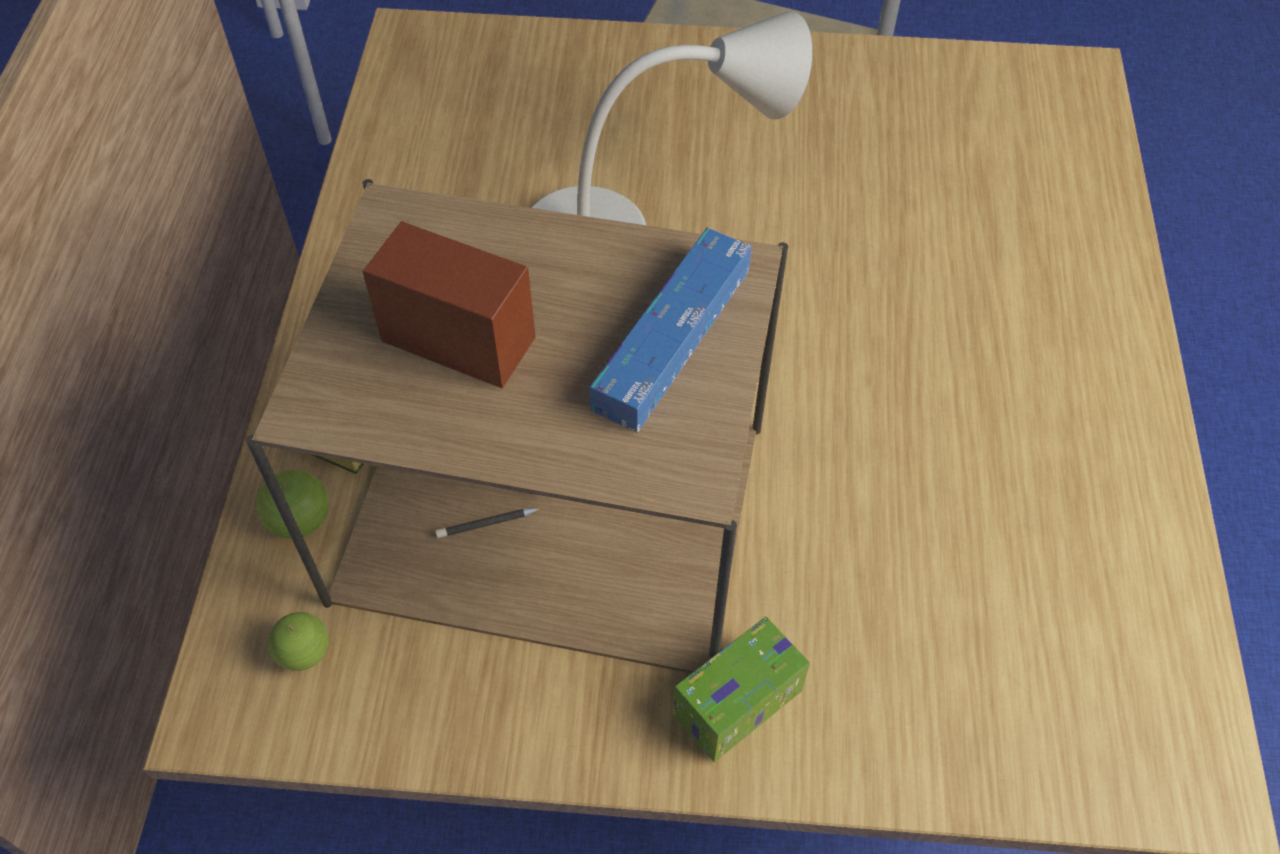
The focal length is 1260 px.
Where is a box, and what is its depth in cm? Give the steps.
Position in the image: (670, 330)
Edges: (646, 311), (696, 346)
Size in pixels = √((696 − 646)² + (346 − 311)²) = 61 px
Physical size ≈ 5.4 cm
Depth = focal length × physical size ÷ size in pixels = 1260 × 5.4 ÷ 61 = 111.5 cm
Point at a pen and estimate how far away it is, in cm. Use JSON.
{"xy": [483, 522], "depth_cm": 138.6}
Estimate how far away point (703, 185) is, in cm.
169.6
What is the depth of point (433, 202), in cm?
123.9
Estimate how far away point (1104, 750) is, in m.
1.260
